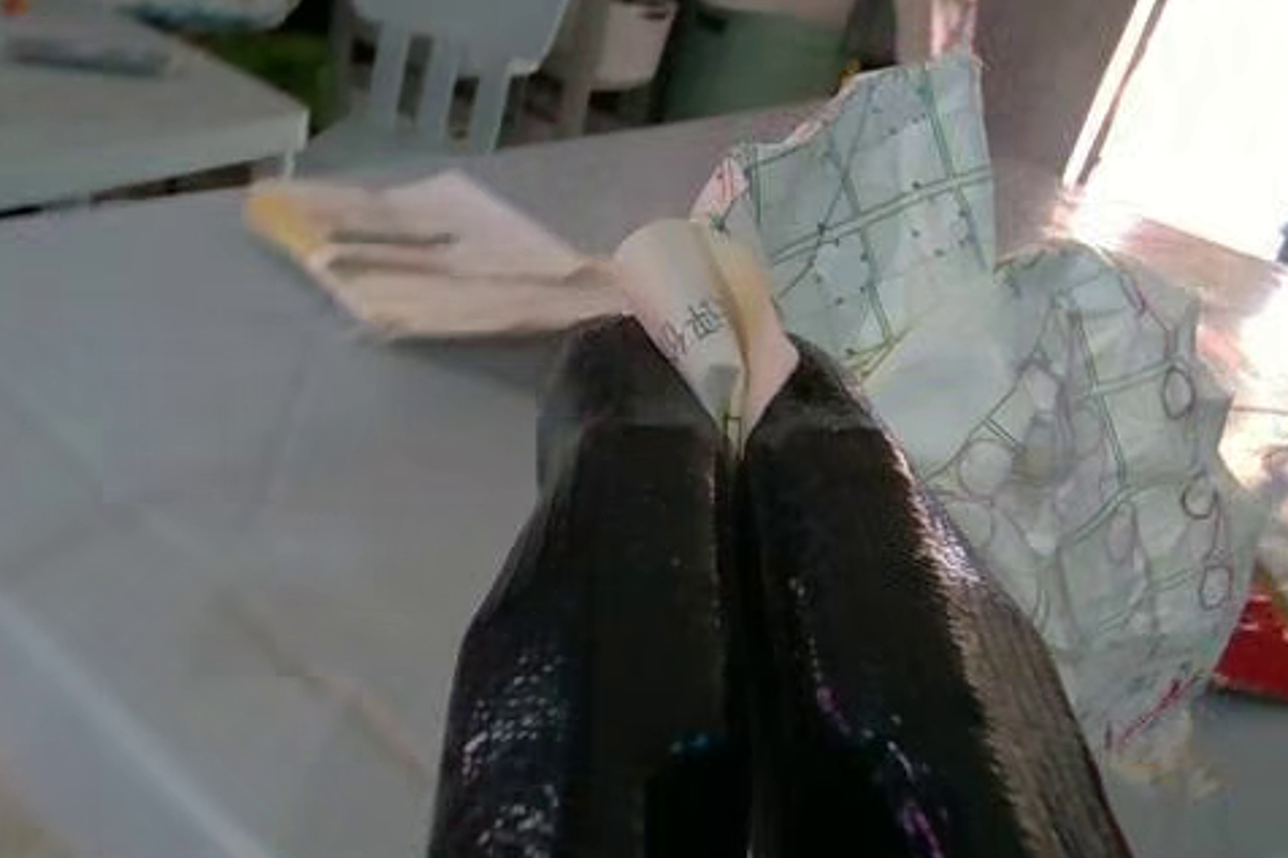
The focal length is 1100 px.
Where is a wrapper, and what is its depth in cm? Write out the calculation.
Pixel: (972, 369)
Opposite edges: (831, 104), (1227, 635)
Size in the image = √((1227 - 831)² + (635 - 104)²) = 662 px
True size ≈ 8.5 cm
Distance = focal length × true size / size in the image = 1100 × 8.5 / 662 = 14.1 cm
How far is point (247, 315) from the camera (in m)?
0.325
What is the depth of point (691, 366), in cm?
8.6
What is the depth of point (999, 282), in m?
0.134
